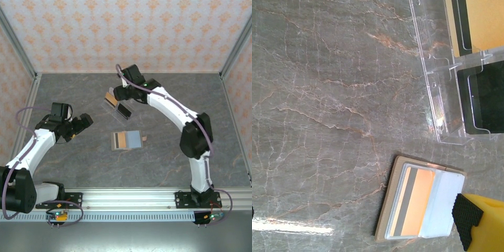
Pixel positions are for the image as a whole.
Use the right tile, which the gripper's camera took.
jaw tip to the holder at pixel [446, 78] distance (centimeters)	25
